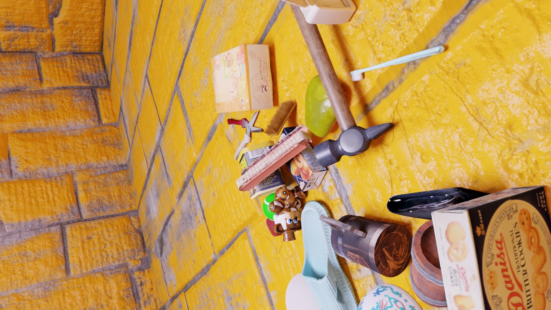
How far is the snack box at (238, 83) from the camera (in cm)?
94.9
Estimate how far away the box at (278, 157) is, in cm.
78.1
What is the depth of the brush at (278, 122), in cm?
83.2
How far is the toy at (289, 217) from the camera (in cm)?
83.7
